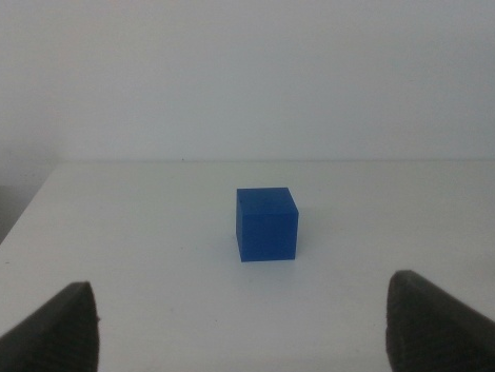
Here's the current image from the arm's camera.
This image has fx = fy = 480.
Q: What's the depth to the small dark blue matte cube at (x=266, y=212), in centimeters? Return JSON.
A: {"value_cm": 41.2}
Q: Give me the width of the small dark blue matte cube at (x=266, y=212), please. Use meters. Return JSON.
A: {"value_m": 0.054}
